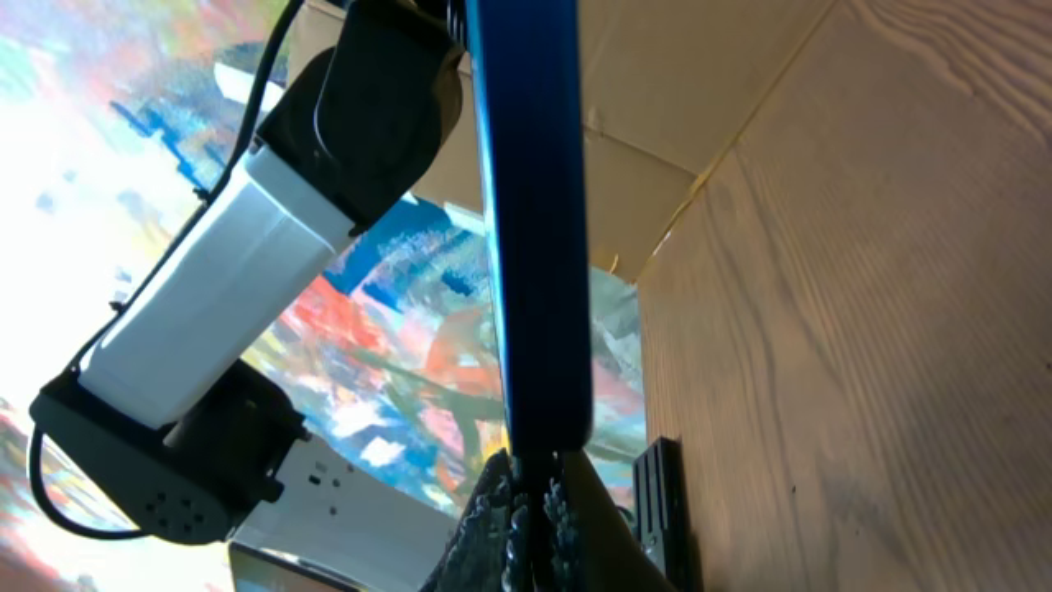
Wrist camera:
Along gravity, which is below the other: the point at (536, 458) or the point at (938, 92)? It's the point at (938, 92).
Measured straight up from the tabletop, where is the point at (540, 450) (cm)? Its height is 27.5cm.
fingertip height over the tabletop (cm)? The tips are 27.1cm up.
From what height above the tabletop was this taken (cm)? The camera is at 29.8cm.
